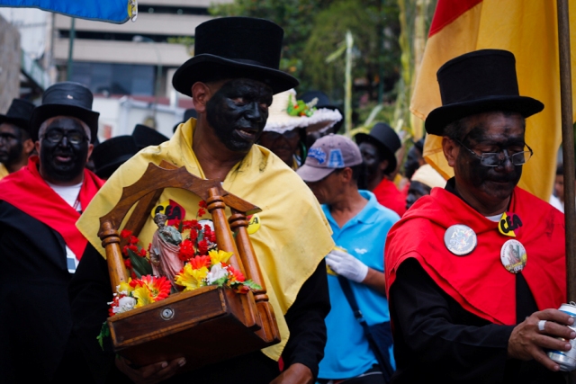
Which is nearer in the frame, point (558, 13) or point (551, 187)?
point (558, 13)

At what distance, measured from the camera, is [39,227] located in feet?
18.5

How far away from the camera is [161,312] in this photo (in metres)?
3.35

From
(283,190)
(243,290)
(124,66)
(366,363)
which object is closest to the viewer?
(243,290)

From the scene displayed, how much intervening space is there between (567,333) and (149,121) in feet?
107

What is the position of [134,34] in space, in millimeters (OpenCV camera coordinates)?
(-14562, -14947, 77812)

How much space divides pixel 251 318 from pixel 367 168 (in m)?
5.11

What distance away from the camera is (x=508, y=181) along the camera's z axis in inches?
151

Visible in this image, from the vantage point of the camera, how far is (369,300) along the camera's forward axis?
5660 millimetres

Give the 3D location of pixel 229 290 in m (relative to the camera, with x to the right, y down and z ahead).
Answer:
(-0.24, 0.40, 3.37)

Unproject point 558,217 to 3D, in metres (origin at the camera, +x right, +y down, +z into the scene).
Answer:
(1.34, 0.13, 4.07)

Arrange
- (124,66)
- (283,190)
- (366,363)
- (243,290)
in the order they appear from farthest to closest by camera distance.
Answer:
(124,66), (366,363), (283,190), (243,290)

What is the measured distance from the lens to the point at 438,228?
3.90 metres

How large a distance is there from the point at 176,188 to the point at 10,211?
6.99 ft

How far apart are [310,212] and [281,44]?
970 mm

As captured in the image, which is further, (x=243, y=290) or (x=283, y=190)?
(x=283, y=190)

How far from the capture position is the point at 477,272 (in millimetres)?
3777

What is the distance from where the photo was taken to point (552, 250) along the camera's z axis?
12.9 ft

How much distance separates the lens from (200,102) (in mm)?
4387

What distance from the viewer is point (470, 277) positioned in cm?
375

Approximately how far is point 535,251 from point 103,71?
75.2 meters

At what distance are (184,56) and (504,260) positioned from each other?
2740 inches

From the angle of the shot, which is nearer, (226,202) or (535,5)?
(226,202)
